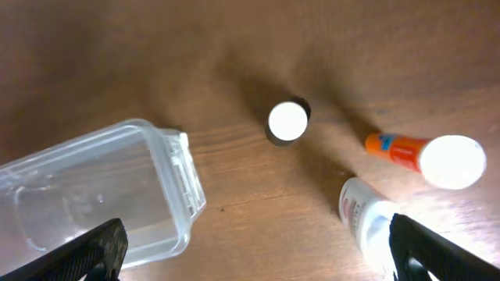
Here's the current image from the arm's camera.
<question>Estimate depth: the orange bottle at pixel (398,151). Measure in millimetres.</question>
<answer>207 mm</answer>
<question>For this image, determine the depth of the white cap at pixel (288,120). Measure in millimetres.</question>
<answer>197 mm</answer>
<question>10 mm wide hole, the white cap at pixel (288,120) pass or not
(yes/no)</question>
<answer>no</answer>
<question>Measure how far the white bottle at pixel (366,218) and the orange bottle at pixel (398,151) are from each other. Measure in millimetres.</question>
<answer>62 mm</answer>
